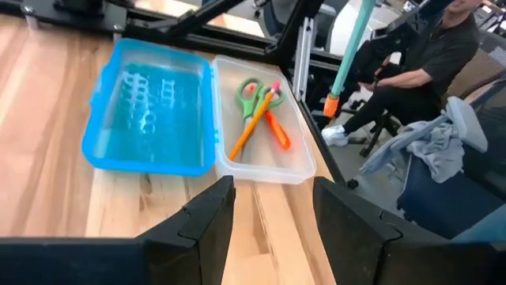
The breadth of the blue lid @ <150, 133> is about 143 millimeters.
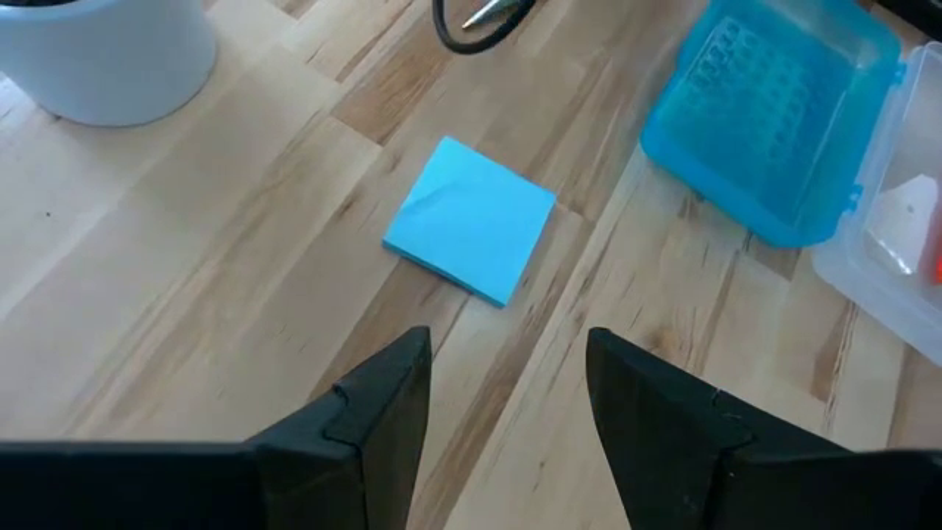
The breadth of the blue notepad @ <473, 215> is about 76 millimeters.
